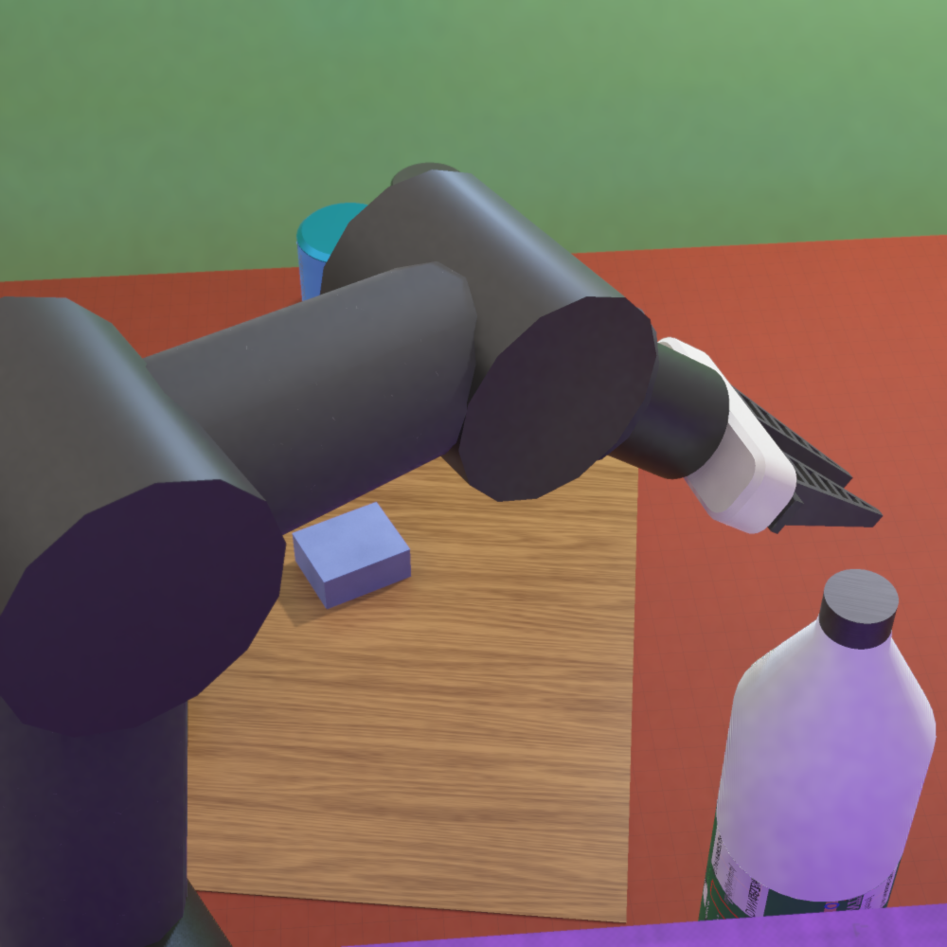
Please determine whether the bottle located at <821, 765> is closer to the camera than the block located at <351, 555>. Answer yes or no.
Answer: yes
how far the block located at <351, 555> from the bottle located at <821, 765>
Give it in centimeters. Tell me briefly.
Answer: My estimate is 45.6 cm.
Which of the surface at <384, 347> and the surface at <400, 629> is the camera farther from? Tell me briefly.
Answer: Farther: the surface at <400, 629>
What's the distance from my viewpoint to the surface at <440, 670>? Give it in centimeters. Tell me briefly.
Answer: 106.4 cm from the camera.
how far away is the surface at <52, 31> from the camera in this shot
Give it in centimeters. Tell me briefly.
Answer: Its depth is about 137.3 cm.
Distance of the surface at <481, 562> from the lens? Give it in centimeters. Tell me briefly.
Answer: 113.1 cm from the camera.
How far does the surface at <255, 179> lie from the point of view of this shot? Give it in centimeters. Tell me briefly.
Answer: Approximately 148.4 cm.
Estimate how far from the lens the surface at <267, 13> is. Give it in centimeters. Tell me briefly.
Answer: I'd say 137.7 cm.
